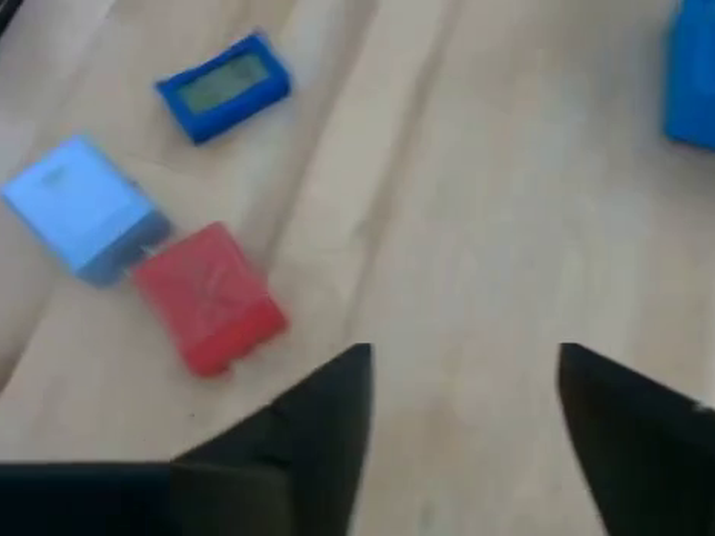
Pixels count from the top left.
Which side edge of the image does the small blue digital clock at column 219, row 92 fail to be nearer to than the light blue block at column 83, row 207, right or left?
left

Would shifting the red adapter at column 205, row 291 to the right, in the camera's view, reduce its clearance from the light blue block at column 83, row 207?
no

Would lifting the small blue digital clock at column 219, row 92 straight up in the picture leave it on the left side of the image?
yes

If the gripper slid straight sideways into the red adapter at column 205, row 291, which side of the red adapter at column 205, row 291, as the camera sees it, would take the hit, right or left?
right

